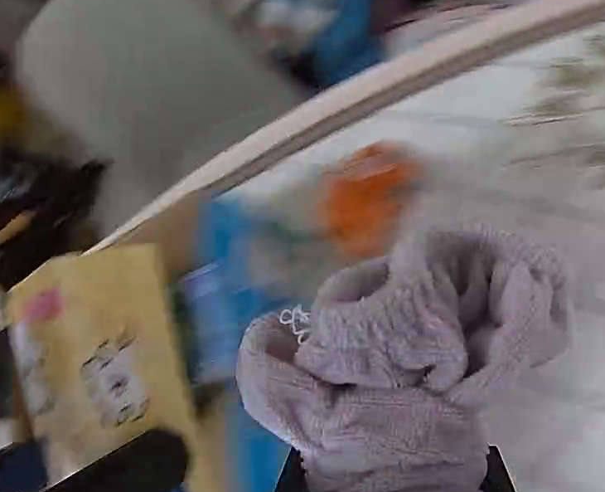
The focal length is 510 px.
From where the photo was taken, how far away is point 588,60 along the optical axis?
32.1 cm

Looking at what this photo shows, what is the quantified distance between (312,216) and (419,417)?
35.1 cm

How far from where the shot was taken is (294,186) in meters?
0.449

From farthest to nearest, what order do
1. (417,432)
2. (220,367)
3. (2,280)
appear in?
1. (2,280)
2. (220,367)
3. (417,432)

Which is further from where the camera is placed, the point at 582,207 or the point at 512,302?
the point at 582,207

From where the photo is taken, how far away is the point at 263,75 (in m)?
0.857

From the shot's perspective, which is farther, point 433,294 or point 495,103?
point 495,103

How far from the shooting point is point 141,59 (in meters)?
0.825

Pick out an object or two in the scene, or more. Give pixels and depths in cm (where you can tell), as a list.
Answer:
- bunched lilac cloth (405, 395): 8.4 cm
- orange packet (367, 192): 34.9 cm
- tissue pack (98, 337)

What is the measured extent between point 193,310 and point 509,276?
14.49 inches

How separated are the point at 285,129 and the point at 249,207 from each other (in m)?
0.079

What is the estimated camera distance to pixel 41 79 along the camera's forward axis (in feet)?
2.716

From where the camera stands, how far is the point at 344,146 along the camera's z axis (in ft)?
1.409

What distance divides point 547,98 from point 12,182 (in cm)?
226.4

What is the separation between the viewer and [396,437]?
0.082 meters

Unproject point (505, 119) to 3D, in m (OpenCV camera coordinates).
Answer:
(0.145, -0.098, 0.348)

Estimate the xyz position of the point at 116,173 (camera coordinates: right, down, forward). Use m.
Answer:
(-0.810, -0.329, 2.108)

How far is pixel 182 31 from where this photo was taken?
781 mm
